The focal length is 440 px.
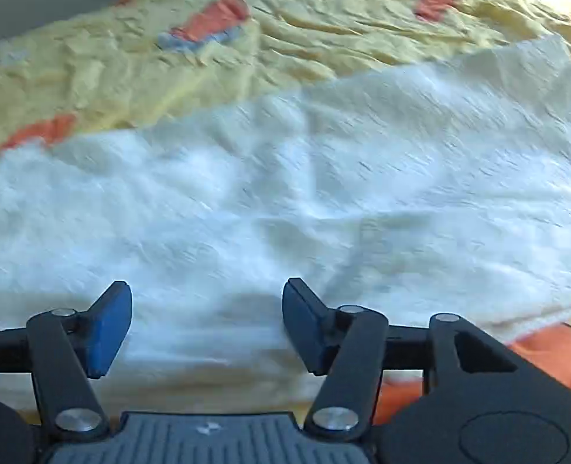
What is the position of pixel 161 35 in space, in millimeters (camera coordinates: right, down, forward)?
(-138, -227, 456)

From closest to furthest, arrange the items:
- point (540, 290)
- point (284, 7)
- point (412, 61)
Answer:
1. point (540, 290)
2. point (412, 61)
3. point (284, 7)

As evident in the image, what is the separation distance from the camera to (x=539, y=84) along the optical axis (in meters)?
0.21

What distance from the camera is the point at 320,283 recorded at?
0.17m

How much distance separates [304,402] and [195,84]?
0.28 metres

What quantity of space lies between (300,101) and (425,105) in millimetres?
76

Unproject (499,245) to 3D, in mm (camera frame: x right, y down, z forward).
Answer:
(86, 7, 161)

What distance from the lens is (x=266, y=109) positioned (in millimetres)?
260

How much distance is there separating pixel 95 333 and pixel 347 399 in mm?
57

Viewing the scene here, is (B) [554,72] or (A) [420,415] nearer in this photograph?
(A) [420,415]

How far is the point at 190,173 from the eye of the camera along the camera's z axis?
0.760ft

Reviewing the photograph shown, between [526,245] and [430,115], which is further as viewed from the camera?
[430,115]

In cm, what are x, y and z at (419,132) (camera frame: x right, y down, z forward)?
(7.4, -5.2, 22.6)

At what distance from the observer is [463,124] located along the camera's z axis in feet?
0.72

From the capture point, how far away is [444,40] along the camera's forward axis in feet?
1.11

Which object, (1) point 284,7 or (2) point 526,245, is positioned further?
(1) point 284,7

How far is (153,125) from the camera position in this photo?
0.973 ft

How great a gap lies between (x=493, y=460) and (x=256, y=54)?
0.37 m

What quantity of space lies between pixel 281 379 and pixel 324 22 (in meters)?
0.38

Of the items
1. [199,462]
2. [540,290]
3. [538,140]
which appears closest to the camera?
[199,462]

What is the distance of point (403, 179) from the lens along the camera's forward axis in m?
0.21

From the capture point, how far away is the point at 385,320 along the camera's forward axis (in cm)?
9.6

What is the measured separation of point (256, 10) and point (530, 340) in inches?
18.40
